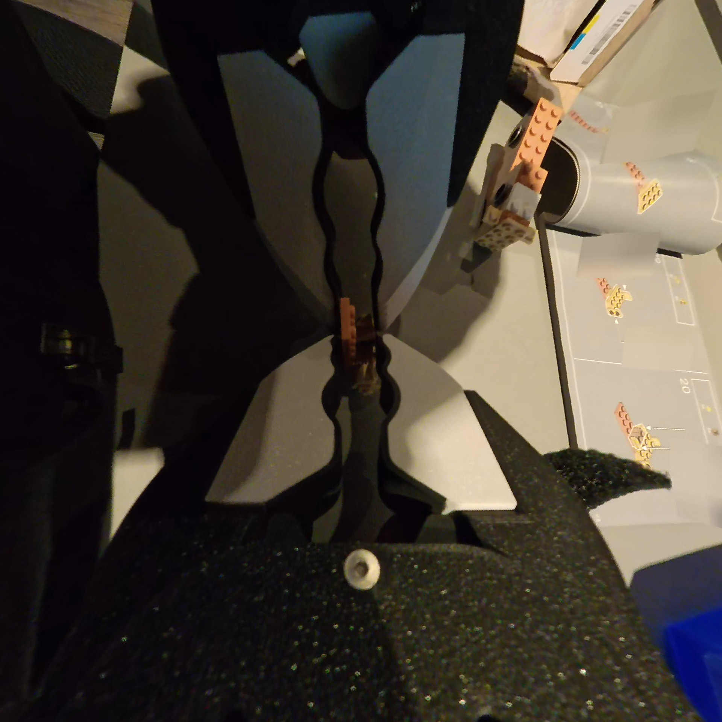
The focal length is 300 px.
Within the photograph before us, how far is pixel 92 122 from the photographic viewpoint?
0.225 m

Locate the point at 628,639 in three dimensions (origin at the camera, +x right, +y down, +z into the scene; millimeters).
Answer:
(41, 42, 46)

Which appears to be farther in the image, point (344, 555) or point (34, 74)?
point (34, 74)

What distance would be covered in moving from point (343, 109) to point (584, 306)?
18.6 centimetres

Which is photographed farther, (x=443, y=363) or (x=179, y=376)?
(x=443, y=363)

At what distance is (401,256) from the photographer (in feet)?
0.355

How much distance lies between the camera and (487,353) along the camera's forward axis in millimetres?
175

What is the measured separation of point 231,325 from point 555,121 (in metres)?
0.222

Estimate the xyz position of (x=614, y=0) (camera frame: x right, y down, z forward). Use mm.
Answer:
(170, -242, 203)

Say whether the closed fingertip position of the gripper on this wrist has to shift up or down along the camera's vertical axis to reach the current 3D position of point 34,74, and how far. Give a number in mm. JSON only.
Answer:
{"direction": "up", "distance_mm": 101}

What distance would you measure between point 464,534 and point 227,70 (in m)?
0.130

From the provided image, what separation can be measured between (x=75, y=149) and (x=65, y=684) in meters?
0.187

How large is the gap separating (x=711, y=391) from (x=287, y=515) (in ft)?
0.968

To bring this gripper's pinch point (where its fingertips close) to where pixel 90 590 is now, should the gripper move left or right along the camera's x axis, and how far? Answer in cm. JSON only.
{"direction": "left", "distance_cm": 4.5}

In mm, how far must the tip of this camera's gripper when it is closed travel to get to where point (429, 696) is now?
118

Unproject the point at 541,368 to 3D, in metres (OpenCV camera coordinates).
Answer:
(0.109, 0.005, 0.182)

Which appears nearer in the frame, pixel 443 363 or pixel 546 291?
pixel 443 363

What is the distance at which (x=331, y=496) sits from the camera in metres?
0.077

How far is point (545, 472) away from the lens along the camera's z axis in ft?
0.231

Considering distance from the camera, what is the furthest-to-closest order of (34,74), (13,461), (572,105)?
(572,105), (34,74), (13,461)

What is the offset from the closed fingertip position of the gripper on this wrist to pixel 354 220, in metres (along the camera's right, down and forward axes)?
(-0.004, -0.072, 0.032)

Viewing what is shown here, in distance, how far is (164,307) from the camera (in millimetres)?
139

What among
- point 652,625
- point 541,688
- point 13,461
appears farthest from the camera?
point 652,625

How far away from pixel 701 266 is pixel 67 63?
51.1cm

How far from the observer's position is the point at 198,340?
0.455 feet

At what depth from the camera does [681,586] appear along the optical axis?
169 millimetres

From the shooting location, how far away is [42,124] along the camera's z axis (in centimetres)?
11.7
